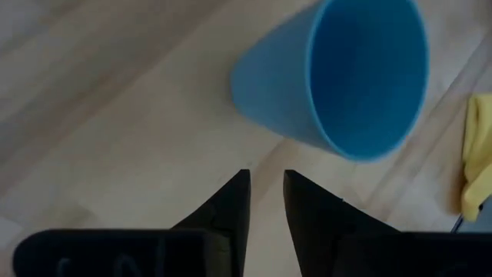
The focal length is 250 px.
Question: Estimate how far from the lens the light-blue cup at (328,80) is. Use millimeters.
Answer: 163 mm

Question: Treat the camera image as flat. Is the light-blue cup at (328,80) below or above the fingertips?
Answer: Above

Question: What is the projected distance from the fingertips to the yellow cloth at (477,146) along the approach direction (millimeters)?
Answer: 227 mm

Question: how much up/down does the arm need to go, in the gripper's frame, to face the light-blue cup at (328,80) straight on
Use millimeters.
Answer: Up: 37 mm

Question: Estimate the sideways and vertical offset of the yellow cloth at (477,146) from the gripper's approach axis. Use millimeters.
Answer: Right: 312 mm; down: 70 mm

